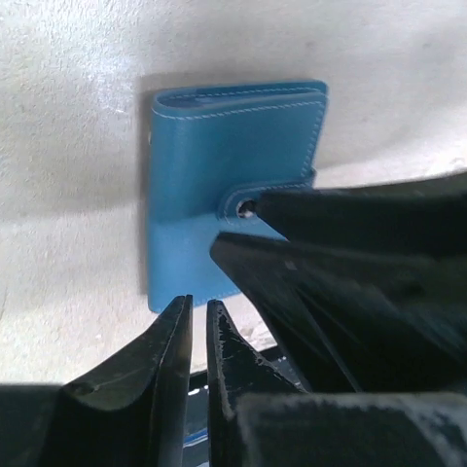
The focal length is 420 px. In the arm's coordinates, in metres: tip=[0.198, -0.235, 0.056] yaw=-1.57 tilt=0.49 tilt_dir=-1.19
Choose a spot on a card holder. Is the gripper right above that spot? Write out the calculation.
Card holder: pixel (233, 141)
Where the gripper would land: (161, 244)
Error right in the picture ≈ 0.031 m
Error up in the picture ≈ 0.042 m
Picture right, in the arm's axes = (cos(yaw), sin(yaw)) = (cos(-1.57), sin(-1.57)) = (0.001, -1.000)
Picture up, in the arm's axes = (-sin(yaw), cos(yaw)) = (1.000, 0.001)
Move = error right × picture right + error up × picture up = 0.031 × (0.001, -1.000) + 0.042 × (1.000, 0.001) = (0.042, -0.031) m
New position = tip + move = (0.198, -0.235) + (0.042, -0.031) = (0.240, -0.266) m
Distance to move = √(0.042² + (-0.031)²) = 0.052 m
Lined up (within 0.02 m)? 0.052 ≥ 0.02, so no
